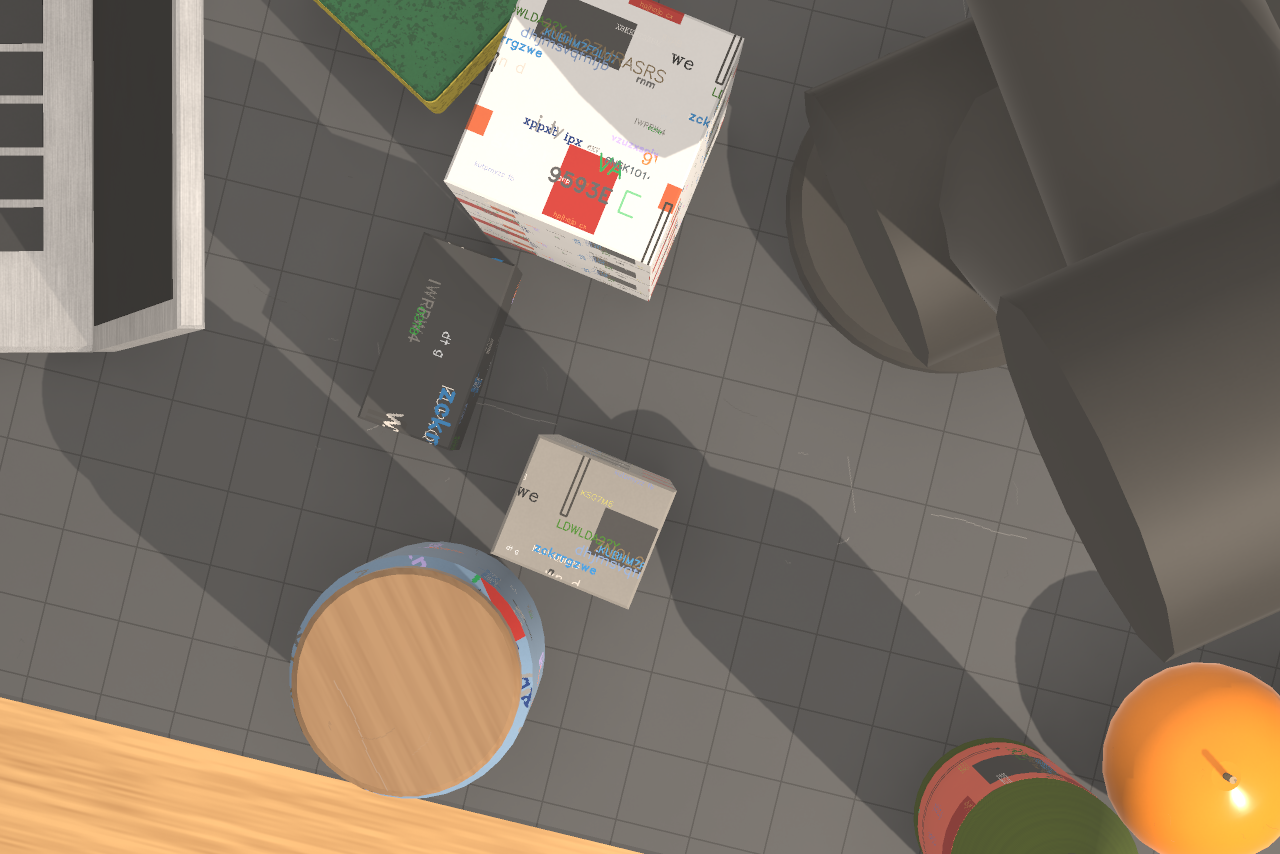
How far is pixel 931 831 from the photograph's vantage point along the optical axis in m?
0.88

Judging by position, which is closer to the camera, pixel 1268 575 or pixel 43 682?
pixel 1268 575

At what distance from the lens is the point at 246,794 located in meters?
1.68

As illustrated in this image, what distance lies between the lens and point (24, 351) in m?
0.93

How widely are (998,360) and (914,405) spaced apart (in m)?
0.04

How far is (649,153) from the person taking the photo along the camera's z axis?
738 mm

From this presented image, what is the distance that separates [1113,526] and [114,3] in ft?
1.46

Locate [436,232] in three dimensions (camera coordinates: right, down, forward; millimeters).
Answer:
(-75, -72, 935)

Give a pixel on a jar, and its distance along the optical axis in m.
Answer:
[417,669], 0.804 m

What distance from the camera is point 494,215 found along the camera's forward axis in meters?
0.80

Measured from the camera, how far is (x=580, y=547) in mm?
747

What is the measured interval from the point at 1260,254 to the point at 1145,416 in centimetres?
4.6

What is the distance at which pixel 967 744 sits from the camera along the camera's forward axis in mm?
929

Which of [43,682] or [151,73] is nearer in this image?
[151,73]

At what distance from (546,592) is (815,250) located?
162 millimetres

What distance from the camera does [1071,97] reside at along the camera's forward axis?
606 mm

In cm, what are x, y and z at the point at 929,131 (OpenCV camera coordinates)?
(8.3, -8.5, 72.2)

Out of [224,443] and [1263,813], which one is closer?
[1263,813]
